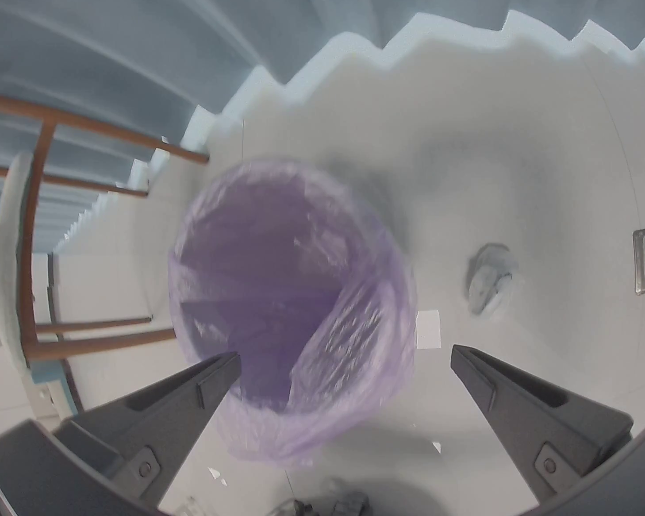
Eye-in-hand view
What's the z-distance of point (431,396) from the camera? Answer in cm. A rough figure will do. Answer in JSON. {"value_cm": 33}
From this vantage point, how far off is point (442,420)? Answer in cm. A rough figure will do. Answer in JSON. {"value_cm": 32}
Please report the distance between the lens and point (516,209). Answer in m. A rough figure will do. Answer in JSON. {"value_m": 0.28}
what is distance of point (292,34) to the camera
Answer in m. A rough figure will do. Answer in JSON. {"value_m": 0.32}
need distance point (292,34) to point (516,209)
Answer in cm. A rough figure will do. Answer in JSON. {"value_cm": 51}
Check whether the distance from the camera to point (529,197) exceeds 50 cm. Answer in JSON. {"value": false}
